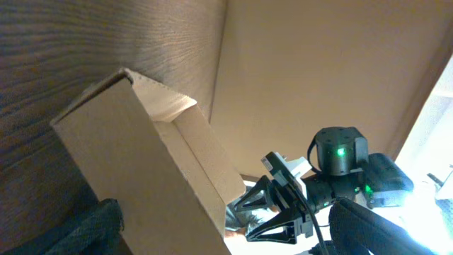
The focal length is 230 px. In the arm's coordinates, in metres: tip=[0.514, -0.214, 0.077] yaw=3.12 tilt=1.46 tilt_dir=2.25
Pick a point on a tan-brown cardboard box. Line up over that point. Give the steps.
Tan-brown cardboard box: pixel (132, 128)
Spot straight below the gripper: (21, 171)
Error right in the image ≈ 0.027 m
Error up in the image ≈ 0.001 m
Image right, in the arm's axes = (cos(yaw), sin(yaw)) = (cos(3.12), sin(3.12)) = (-1.000, 0.022)
Image up, in the arm's axes = (-sin(yaw), cos(yaw)) = (-0.022, -1.000)
Move = error right · image right + error up · image up = 0.027 · (-1.000, 0.022) + 0.001 · (-0.022, -1.000) = (-0.027, 0.000) m
Target = tip + move = (0.514, -0.214) + (-0.027, 0.000) = (0.487, -0.214) m
Distance to move = √((-0.027)² + 0.000²) = 0.027 m
Lined up to begin with (within 0.02 m)? 0.027 ≥ 0.02, so no
